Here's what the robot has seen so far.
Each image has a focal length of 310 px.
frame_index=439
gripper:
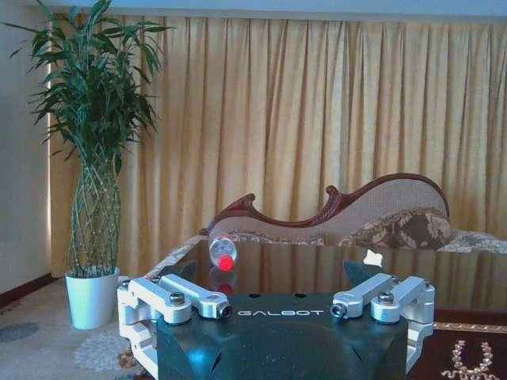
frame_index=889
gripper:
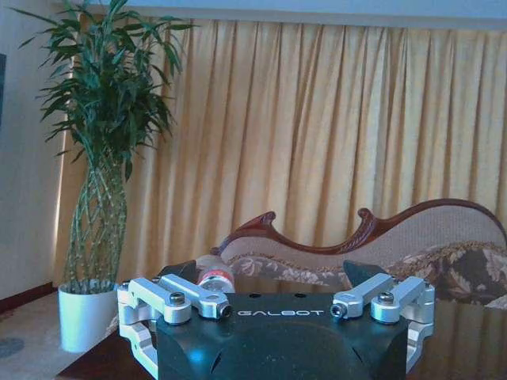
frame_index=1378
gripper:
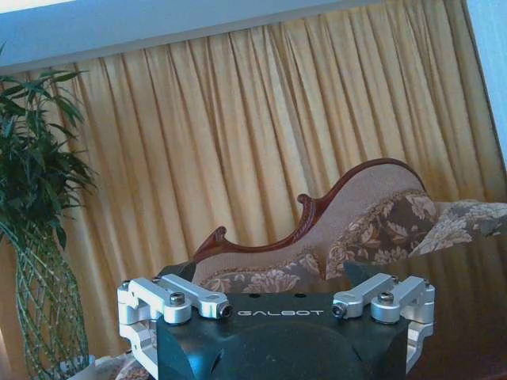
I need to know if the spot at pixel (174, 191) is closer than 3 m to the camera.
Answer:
yes
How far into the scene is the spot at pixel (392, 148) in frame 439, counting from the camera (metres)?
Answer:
2.67 m
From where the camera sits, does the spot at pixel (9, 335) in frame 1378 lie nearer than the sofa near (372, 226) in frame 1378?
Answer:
no
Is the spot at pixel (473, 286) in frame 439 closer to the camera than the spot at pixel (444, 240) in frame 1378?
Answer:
yes
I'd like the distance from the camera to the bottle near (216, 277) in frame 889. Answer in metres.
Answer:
0.47 m
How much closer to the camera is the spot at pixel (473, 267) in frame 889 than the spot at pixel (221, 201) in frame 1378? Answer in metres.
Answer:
0.93 m
